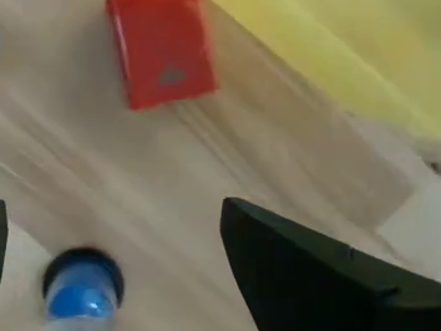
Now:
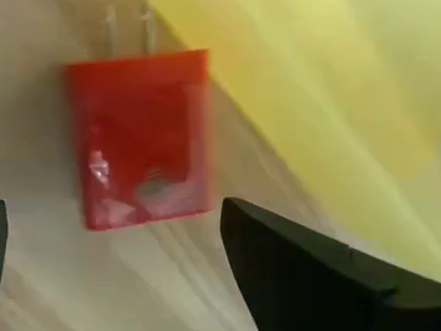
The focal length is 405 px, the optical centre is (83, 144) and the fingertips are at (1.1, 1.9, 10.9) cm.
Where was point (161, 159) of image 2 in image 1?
[175, 55]
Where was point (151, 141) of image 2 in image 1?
[166, 43]
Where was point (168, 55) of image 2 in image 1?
out of view
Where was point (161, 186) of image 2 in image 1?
[177, 75]
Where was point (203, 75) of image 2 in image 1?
out of view
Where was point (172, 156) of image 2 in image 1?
[183, 52]
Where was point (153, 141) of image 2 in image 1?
[167, 43]
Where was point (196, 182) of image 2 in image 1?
[203, 70]
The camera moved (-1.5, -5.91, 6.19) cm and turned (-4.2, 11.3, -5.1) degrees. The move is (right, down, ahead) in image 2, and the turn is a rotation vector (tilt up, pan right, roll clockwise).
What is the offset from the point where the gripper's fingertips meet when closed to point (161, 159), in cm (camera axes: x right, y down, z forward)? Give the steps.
In image 1: (175, 55)
Lens distortion: small
Without the rotation = (175, 55) rotated by (4.2, -11.3, 5.1) degrees = (103, 31)
Shift in y = 31 − 159 = -128 px
Pixels from centre = 31 − 144 = -113 px
Depth = (focal length × move down − pixels from centre × move ahead) ÷ shift = (405 × (-5.91) − (-113) × 6.19) ÷ (-128) = (-2393.55 − (-699.47)) ÷ (-128) = -1694.08 ÷ (-128) = 13.2 cm
Right of the camera = (x − centre x) × depth ÷ focal length = (161 − 83) × 13.2 ÷ 405 = 2.5 cm
Down from the camera = (y − centre y) × depth ÷ focal length = (159 − 144) × 13.2 ÷ 405 = 0.5 cm
From the fingertips = (right, down, depth) − fingertips = (2.5, 0.5, 13.2) − (1.1, 1.9, 10.9) = (1.4, -1.4, 2.3) cm
Between the fingers? no
